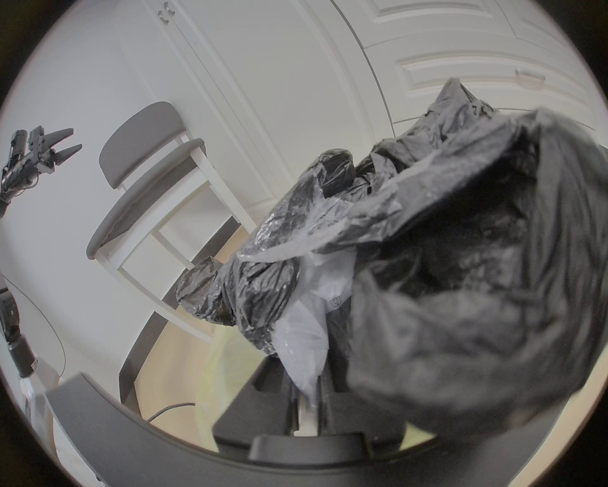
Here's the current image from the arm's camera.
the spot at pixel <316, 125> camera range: 37.7 centimetres.
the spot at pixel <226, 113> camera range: 41.9 centimetres.
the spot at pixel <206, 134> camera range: 50.3 centimetres.
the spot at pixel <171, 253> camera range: 60.8 centimetres.
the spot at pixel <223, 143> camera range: 51.4 centimetres.
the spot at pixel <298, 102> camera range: 34.2 centimetres.
